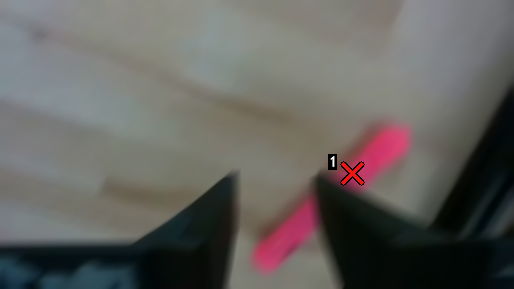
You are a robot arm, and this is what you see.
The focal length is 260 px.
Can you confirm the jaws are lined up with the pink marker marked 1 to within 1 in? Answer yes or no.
No
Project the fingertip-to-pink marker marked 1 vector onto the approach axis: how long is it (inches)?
1.6 in
